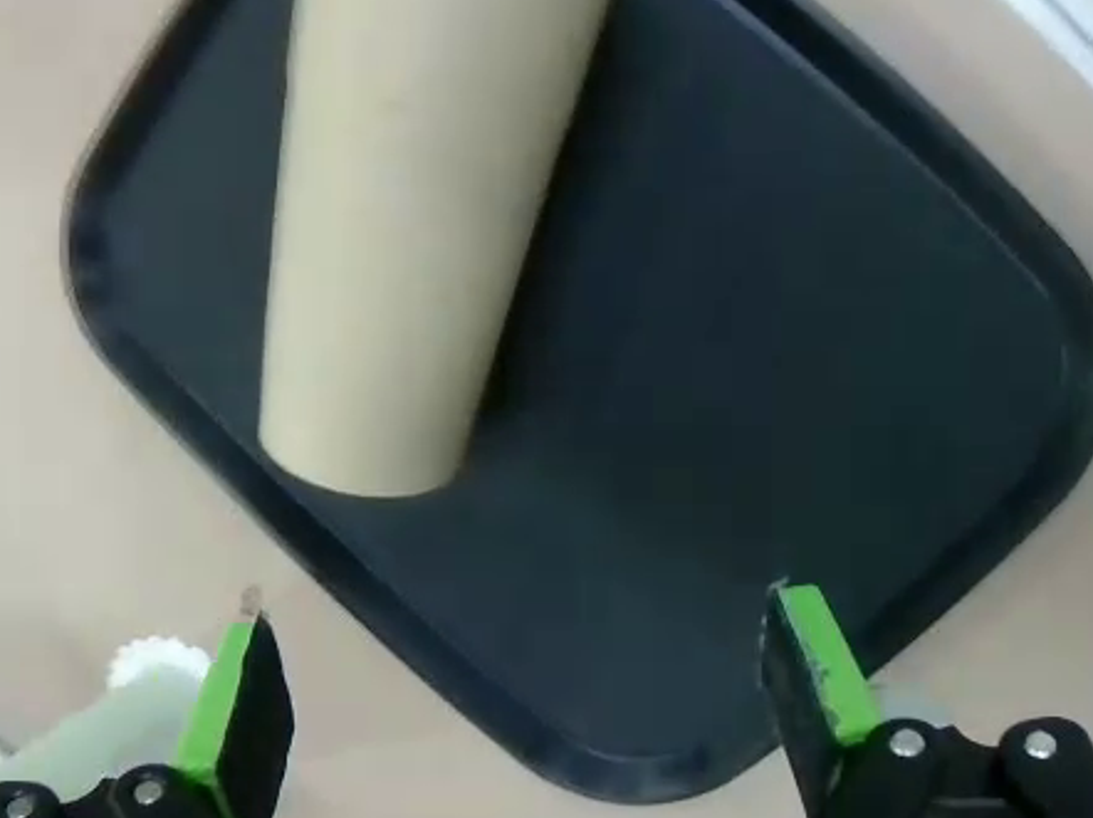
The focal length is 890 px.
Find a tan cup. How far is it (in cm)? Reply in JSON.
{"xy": [441, 40], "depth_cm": 20.8}
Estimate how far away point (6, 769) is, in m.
0.277
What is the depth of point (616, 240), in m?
0.282
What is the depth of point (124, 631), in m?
0.375
